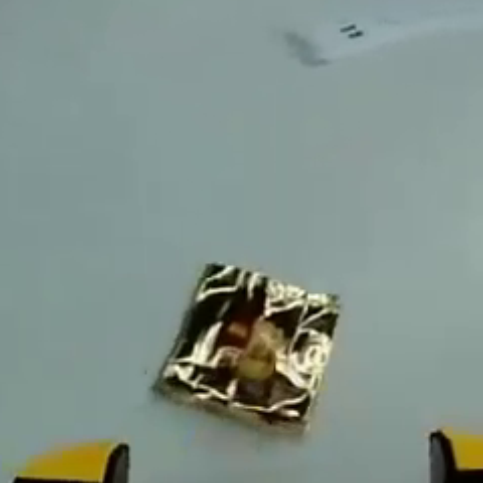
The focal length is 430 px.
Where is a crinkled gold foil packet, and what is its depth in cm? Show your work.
Position in the image: (254, 345)
Edges: (184, 326), (325, 369)
Apparent size = √((325 - 184)² + (369 - 326)²) = 147 px
Real size ≈ 6.0 cm
Distance from the camera = focal length · real size / apparent size = 430 · 6.0 / 147 = 17.6 cm
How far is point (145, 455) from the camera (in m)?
0.152
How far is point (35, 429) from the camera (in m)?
0.159
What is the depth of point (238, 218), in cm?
20.6
